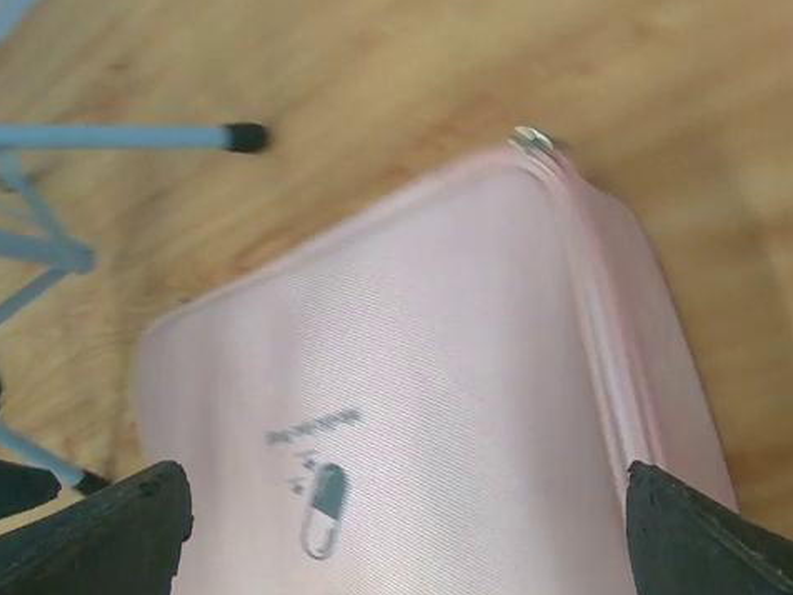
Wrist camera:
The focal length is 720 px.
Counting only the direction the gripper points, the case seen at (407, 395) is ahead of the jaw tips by 3.6 in.
